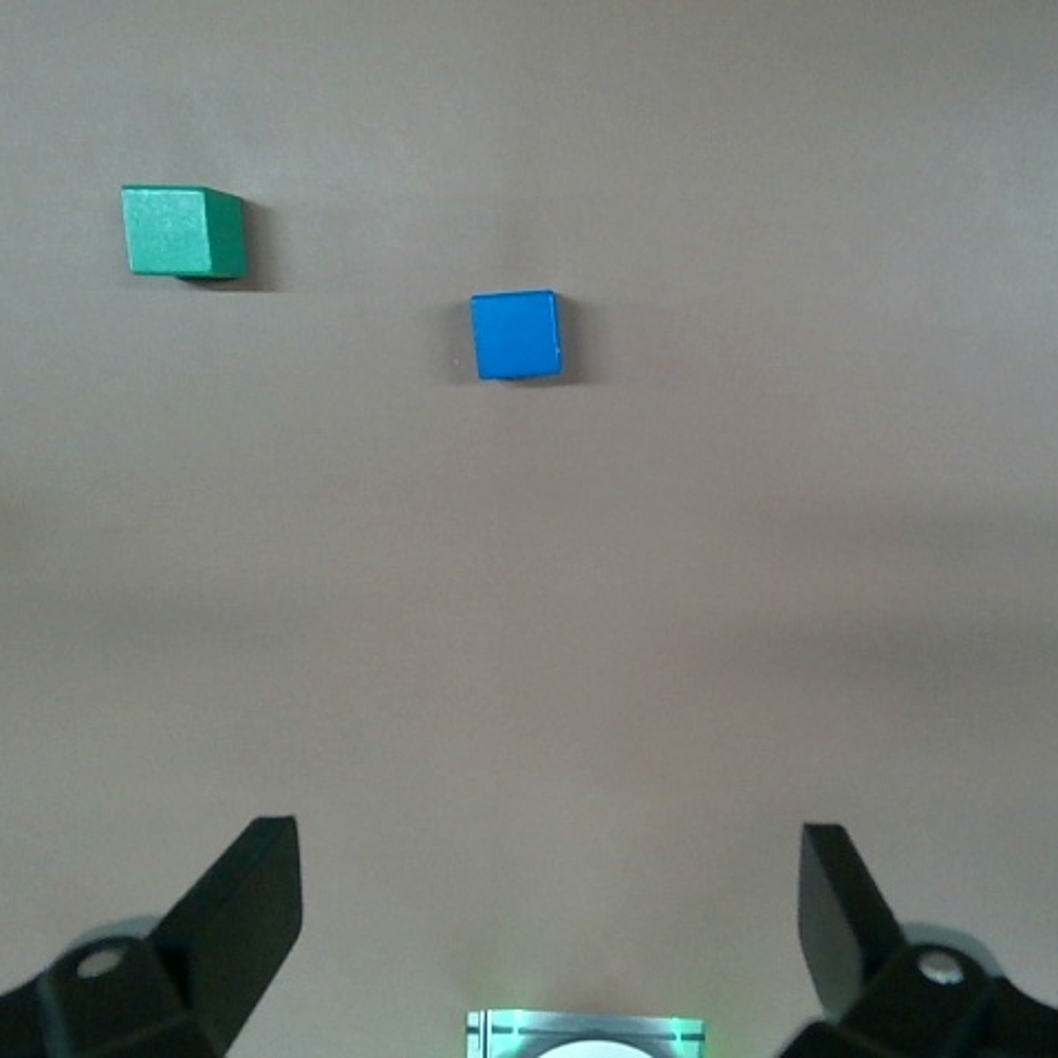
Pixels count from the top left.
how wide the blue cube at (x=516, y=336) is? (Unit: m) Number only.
0.053

